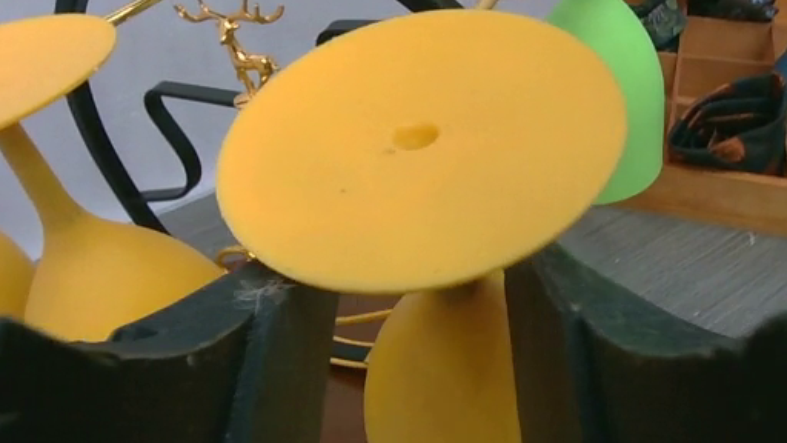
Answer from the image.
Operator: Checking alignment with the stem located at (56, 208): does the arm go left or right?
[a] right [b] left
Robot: [b] left
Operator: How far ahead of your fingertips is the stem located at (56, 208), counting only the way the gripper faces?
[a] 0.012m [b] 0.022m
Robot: [b] 0.022m
